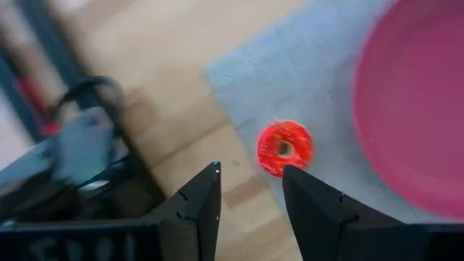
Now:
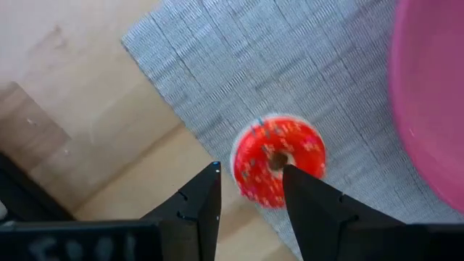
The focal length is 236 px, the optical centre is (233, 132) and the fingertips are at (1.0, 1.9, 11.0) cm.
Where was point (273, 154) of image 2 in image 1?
[280, 142]
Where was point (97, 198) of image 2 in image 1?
[170, 159]
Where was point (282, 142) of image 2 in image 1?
[287, 135]
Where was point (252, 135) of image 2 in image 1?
[270, 129]
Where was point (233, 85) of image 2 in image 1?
[262, 100]
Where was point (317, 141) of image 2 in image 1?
[308, 137]
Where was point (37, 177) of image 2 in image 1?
[138, 142]
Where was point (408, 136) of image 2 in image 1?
[368, 144]
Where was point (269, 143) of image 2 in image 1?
[279, 135]
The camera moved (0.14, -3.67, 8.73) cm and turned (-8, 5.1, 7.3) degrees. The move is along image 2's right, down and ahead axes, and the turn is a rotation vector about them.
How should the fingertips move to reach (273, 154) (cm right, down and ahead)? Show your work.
Match in image 1: (280, 142)
Lens distortion: small
Corrected for the turn = (280, 142) rotated by (8, -5.1, -7.3) degrees = (257, 104)
Parallax in y = 104 - 154 = -50 px
Pixels from centre = 104 - 132 = -28 px
Depth = (focal length · move down - pixels from centre · move ahead) / parallax = (236 · (-3.67) - (-28) · 8.73) / (-50) = (-866.12 - (-244.44)) / (-50) = -621.68 / (-50) = 12.4 cm
Right of the camera = (x - centre x) · depth / focal length = (273 - 233) · 12.4 / 236 = 2.1 cm
Down from the camera = (y - centre y) · depth / focal length = (154 - 132) · 12.4 / 236 = 1.2 cm
From the fingertips = (right, down, depth) - fingertips = (2.1, 1.2, 12.4) - (1.0, 1.9, 11.0) = (1.1, -0.7, 1.4) cm
Between the fingers? no
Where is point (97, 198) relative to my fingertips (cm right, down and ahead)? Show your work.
Match in image 1: (170, 159)
Lens distortion: small
Corrected for the turn = (170, 159) rotated by (8, -5.1, -7.3) degrees = (150, 136)
Parallax in y = 136 - 198 = -62 px
Pixels from centre = 136 - 132 = 4 px
Depth = (focal length · move down - pixels from centre · move ahead) / parallax = (236 · (-3.67) - 4 · 8.73) / (-62) = (-866.12 - 34.92) / (-62) = -901.04 / (-62) = 14.5 cm
Right of the camera ≈ -8.5 cm
Down from the camera ≈ 4.1 cm
From the fingertips = (right, down, depth) - fingertips = (-8.5, 4.1, 14.5) - (1.0, 1.9, 11.0) = (-9.5, 2.2, 3.5) cm
Between the fingers? no
